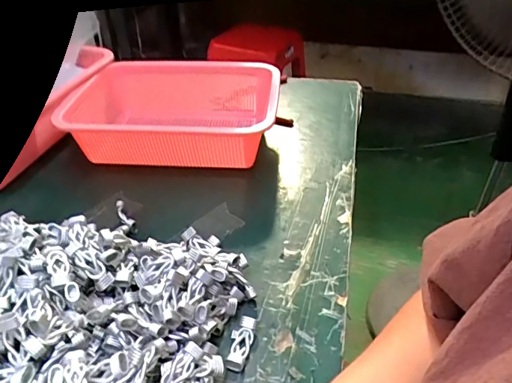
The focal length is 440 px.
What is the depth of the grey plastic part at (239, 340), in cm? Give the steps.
Edges: (248, 316), (233, 371)
Actual span: about 4.6 cm
Apparent span = sqrt((248 - 233)^2 + (371 - 316)^2) = 57 px
Distance = focal length * actual span / apparent span = 440 * 4.6 / 57 = 35.5 cm
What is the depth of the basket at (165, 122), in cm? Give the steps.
Edges: (52, 115), (276, 115)
Actual span: about 29.9 cm
Apparent span = 276 - 52 = 224 px
Distance = focal length * actual span / apparent span = 440 * 29.9 / 224 = 58.7 cm
